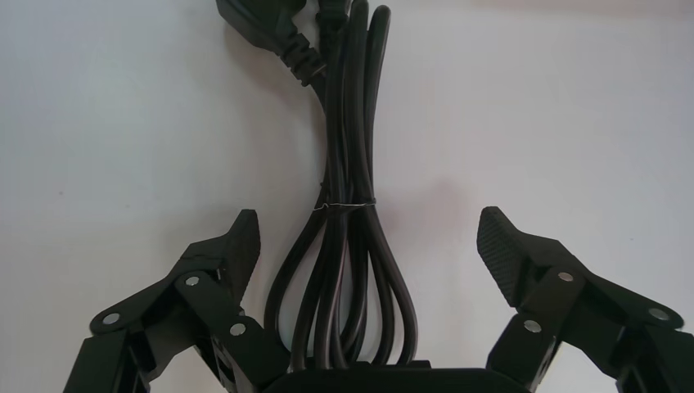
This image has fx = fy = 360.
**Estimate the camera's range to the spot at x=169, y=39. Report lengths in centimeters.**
14 cm

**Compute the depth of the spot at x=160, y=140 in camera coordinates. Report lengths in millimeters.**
142 mm

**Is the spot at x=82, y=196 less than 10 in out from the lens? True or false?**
true

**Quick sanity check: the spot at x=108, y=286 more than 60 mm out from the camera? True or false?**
true

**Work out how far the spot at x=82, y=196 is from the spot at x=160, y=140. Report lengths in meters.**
0.03 m

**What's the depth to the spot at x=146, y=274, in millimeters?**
140 mm

